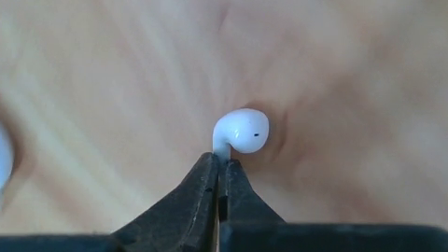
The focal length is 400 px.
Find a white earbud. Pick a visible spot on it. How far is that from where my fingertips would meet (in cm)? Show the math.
Where the fingertips would meet: at (220, 164), depth ~ 14.9 cm
White earbud: at (242, 126), depth ~ 14.1 cm
Ahead = object depth - fingertip depth = 14.1 - 14.9 = -0.8 cm
Right of the fingertips ~ 0.8 cm
Down from the fingertips ~ -1.4 cm
Distance = sqrt(ahead**2 + right**2 + down**2) = sqrt((-0.8)**2 + 0.8**2 + (-1.4)**2) = 1.8 cm
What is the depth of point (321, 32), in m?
0.132
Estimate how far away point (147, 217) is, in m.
0.088
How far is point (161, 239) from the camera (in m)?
0.075
